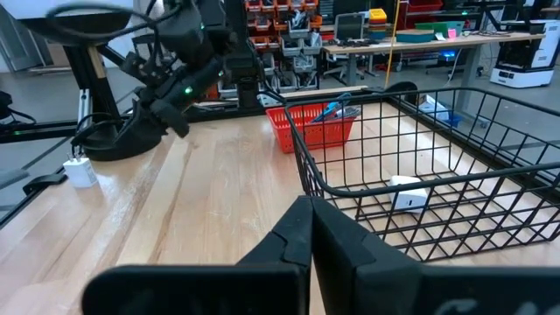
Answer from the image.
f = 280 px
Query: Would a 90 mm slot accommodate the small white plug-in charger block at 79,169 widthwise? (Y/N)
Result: Y.
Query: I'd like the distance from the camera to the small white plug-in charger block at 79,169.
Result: 449 mm.
